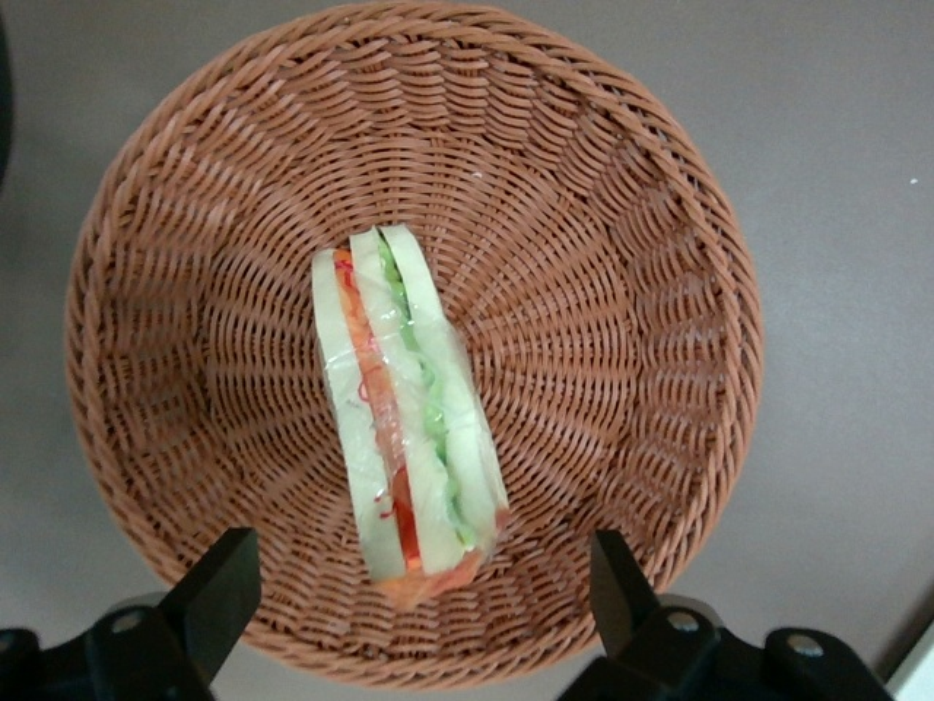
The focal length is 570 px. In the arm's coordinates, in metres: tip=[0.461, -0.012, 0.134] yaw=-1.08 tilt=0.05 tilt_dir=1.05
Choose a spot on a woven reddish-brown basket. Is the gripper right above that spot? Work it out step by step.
Woven reddish-brown basket: at (613, 263)
Where the gripper would land: (432, 522)
Gap right in the image ≈ 0.079 m
Gap up in the image ≈ 0.082 m
Image right, in the arm's axes = (cos(yaw), sin(yaw)) = (cos(-1.08), sin(-1.08)) = (0.471, -0.882)
Image up, in the arm's axes = (-sin(yaw), cos(yaw)) = (0.882, 0.471)
Move = gap right · image right + gap up · image up = 0.079 · (0.471, -0.882) + 0.082 · (0.882, 0.471) = (0.110, -0.031) m
New position = tip + move = (0.461, -0.012) + (0.110, -0.031) = (0.571, -0.043) m
Distance to move = √(0.110² + (-0.031)²) = 0.114 m
Lined up (within 0.02 m)? 0.114 ≥ 0.02, so no
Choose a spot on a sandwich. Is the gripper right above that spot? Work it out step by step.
Sandwich: at (409, 424)
Where the gripper would land: (432, 522)
Gap right in the image ≈ -0.008 m
Gap up in the image ≈ 0.027 m
Image right, in the arm's axes = (cos(yaw), sin(yaw)) = (cos(-1.08), sin(-1.08)) = (0.471, -0.882)
Image up, in the arm's axes = (-sin(yaw), cos(yaw)) = (0.882, 0.471)
Move = gap right · image right + gap up · image up = -0.008 · (0.471, -0.882) + 0.027 · (0.882, 0.471) = (0.020, 0.020) m
New position = tip + move = (0.461, -0.012) + (0.020, 0.020) = (0.481, 0.008) m
Distance to move = √(0.020² + 0.020²) = 0.028 m
Lined up (within 0.02 m)? 0.028 ≥ 0.02, so no
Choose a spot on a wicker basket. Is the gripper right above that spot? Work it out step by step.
Wicker basket: at (613, 219)
Where the gripper would land: (432, 522)
Gap right in the image ≈ 0.077 m
Gap up in the image ≈ 0.103 m
Image right, in the arm's axes = (cos(yaw), sin(yaw)) = (cos(-1.08), sin(-1.08)) = (0.471, -0.882)
Image up, in the arm's axes = (-sin(yaw), cos(yaw)) = (0.882, 0.471)
Move = gap right · image right + gap up · image up = 0.077 · (0.471, -0.882) + 0.103 · (0.882, 0.471) = (0.127, -0.019) m
New position = tip + move = (0.461, -0.012) + (0.127, -0.019) = (0.588, -0.031) m
Distance to move = √(0.127² + (-0.019)²) = 0.128 m
Lined up (within 0.02 m)? 0.128 ≥ 0.02, so no
